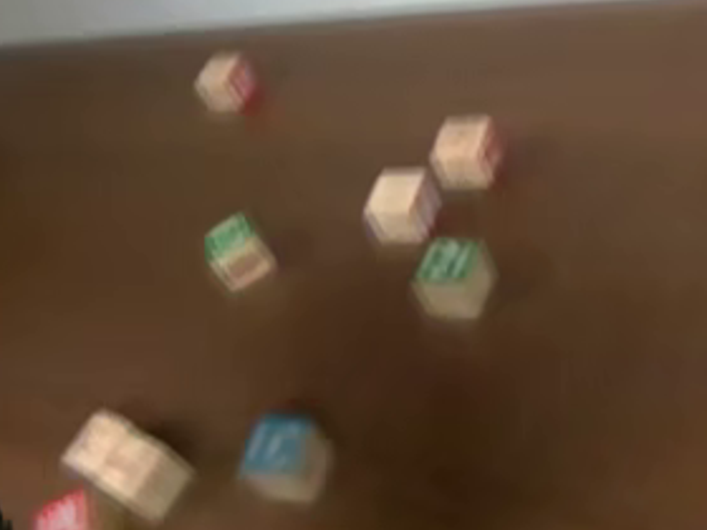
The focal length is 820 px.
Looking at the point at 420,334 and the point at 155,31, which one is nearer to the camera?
the point at 420,334

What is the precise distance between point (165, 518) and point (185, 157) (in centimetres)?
30.9

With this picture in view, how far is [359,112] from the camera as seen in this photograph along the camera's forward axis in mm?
607

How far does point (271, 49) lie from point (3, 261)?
11.05 inches

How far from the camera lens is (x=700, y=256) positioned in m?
0.41

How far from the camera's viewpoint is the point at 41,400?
1.759 feet

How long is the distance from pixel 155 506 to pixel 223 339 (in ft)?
0.37

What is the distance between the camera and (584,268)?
0.43 metres

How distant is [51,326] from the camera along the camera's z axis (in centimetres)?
58.3

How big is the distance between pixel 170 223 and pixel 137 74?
0.788ft

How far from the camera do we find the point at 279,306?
0.51 metres

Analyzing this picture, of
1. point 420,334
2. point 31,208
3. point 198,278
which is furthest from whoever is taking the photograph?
point 31,208

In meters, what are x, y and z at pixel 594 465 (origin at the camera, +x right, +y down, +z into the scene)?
(0.109, 0.090, 0.364)

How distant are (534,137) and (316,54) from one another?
241 millimetres

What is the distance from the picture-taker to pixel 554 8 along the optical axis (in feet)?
1.95

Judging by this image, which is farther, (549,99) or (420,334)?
(549,99)

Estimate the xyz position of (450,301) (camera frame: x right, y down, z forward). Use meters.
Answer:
(0.053, 0.020, 0.443)

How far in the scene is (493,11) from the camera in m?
0.62

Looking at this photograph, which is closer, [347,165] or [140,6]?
[347,165]

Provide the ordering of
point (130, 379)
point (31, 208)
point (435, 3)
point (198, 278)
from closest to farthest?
point (130, 379), point (198, 278), point (435, 3), point (31, 208)

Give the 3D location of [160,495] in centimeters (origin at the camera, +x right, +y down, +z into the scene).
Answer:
(-9.9, 12.0, 43.4)

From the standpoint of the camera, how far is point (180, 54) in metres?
0.78

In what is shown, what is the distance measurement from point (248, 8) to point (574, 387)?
0.50m
